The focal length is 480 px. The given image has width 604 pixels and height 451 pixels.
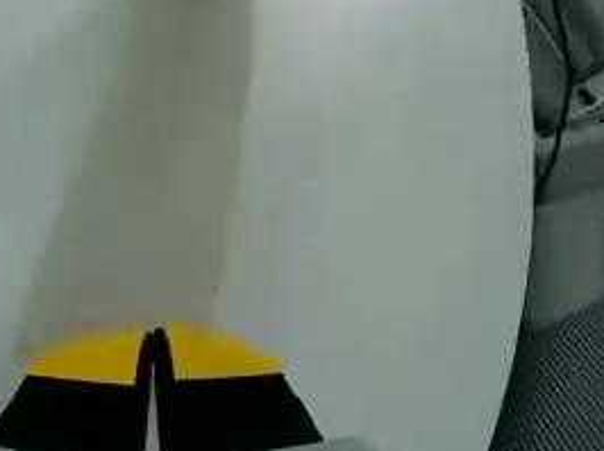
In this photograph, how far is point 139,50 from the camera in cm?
20.4

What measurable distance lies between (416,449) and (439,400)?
2.9 centimetres

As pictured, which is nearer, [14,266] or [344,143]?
[14,266]

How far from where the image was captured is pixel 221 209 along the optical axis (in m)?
0.202

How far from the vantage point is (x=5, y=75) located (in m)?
0.166

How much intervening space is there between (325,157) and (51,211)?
0.442ft

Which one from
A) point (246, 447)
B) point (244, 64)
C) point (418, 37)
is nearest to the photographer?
point (246, 447)

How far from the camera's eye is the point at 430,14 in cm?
34.9

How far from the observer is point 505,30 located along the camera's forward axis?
418 mm

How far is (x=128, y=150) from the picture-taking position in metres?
0.187

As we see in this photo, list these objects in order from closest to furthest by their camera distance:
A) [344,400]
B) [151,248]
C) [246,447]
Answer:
[246,447], [151,248], [344,400]

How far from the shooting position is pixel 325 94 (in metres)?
0.256

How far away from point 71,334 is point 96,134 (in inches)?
3.27

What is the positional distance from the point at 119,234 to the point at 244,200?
5.8 centimetres

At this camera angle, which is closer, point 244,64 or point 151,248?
point 151,248

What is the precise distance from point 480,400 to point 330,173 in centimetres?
15.8

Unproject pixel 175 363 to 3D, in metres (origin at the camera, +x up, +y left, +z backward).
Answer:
(-0.029, 0.024, -0.095)

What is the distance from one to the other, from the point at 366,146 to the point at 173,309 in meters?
0.138

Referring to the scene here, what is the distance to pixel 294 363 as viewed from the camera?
199 mm

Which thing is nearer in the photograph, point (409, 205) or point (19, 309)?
point (19, 309)

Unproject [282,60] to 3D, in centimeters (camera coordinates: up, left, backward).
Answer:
(8.8, 0.9, -24.8)

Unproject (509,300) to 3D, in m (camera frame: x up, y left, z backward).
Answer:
(-0.053, -0.134, -0.286)

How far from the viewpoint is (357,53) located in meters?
0.283
